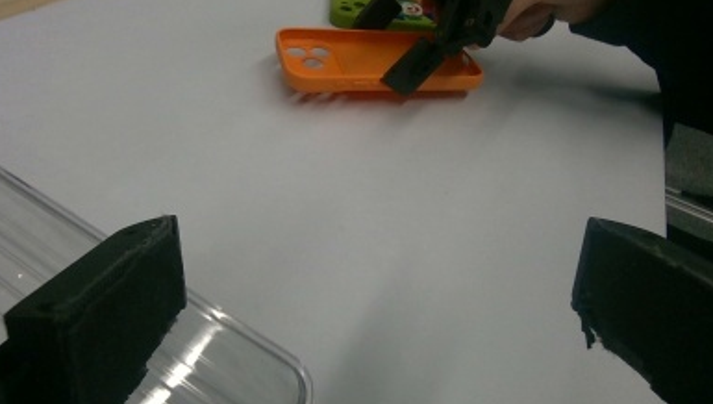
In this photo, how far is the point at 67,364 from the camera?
5.3 cm

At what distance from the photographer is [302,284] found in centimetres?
20.0

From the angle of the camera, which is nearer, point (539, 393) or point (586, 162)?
point (539, 393)

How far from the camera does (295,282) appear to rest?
20.0 cm

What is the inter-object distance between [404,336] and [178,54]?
0.887 ft

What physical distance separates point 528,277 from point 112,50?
334 millimetres

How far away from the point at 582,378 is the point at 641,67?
14.52 inches

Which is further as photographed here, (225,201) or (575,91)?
(575,91)

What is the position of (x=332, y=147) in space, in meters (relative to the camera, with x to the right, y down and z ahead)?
(-0.016, -0.036, 0.269)

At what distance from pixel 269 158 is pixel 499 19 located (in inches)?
6.64

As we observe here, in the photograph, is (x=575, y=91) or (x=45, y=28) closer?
(x=45, y=28)

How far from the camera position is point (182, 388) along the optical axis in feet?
0.527

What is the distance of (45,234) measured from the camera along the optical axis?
0.195 m

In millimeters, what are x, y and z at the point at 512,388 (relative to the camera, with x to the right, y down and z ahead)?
(71, 85, 184)

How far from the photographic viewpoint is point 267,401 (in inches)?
6.42

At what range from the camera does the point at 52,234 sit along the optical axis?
195mm

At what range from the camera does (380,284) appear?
20.8cm
